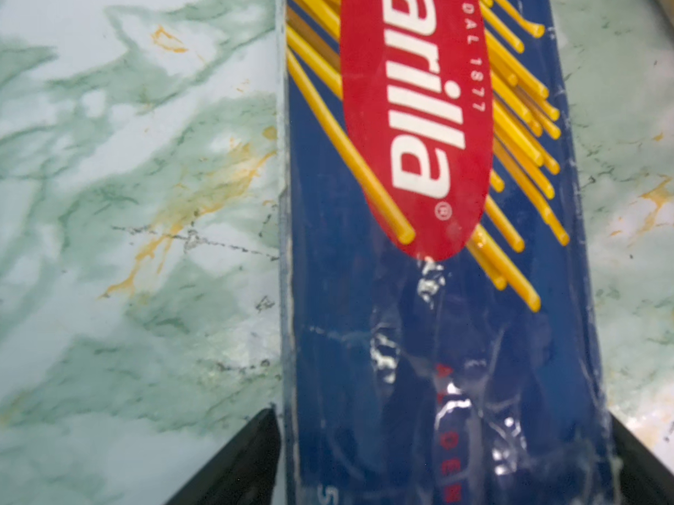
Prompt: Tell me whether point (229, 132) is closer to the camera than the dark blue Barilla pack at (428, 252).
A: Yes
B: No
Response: B: No

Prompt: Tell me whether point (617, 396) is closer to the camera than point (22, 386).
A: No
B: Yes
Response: B: Yes

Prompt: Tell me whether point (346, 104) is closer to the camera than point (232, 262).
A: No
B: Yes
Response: B: Yes

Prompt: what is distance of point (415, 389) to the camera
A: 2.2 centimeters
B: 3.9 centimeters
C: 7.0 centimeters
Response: C: 7.0 centimeters

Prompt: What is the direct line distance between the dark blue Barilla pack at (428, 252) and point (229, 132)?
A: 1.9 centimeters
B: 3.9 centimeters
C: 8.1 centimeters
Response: C: 8.1 centimeters

